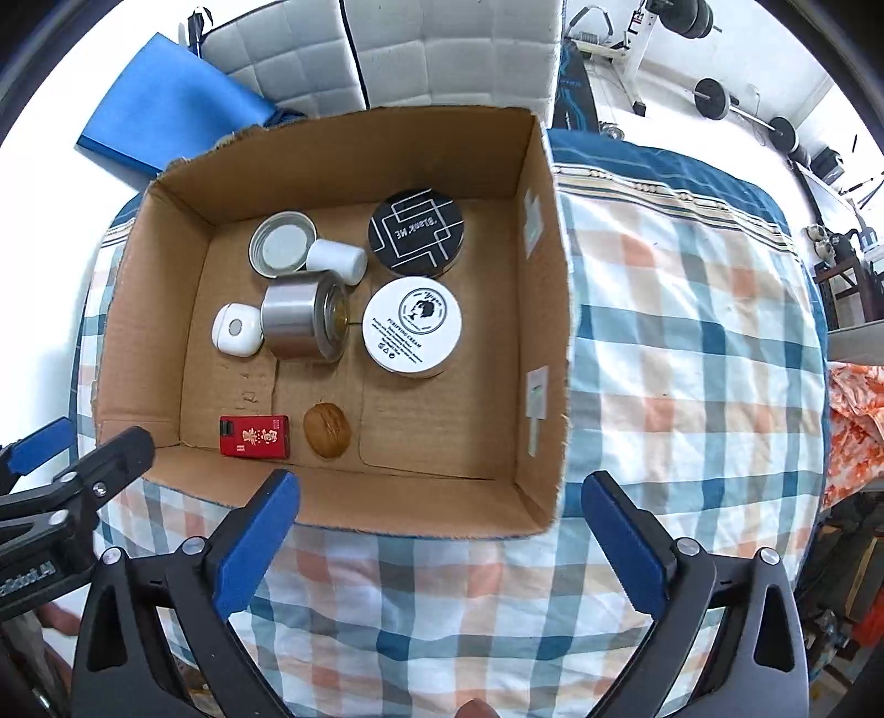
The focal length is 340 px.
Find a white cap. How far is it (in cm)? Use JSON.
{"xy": [337, 261], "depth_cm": 25.4}
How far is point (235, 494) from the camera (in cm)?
16.5
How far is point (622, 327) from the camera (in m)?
0.259
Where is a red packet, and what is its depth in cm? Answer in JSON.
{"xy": [256, 437], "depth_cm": 25.4}
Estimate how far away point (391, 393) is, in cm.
26.4
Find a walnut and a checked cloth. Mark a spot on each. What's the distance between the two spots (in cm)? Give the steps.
Walnut: pixel (327, 437), depth ≈ 24.5 cm
Checked cloth: pixel (691, 343), depth ≈ 25.1 cm
Gap across the image ≈ 32.7 cm
Depth gap = 25.1 - 24.5 = 0.6 cm
Distance = √(gap across the image² + depth gap²) = √(32.7² + 0.6²) = 32.7 cm
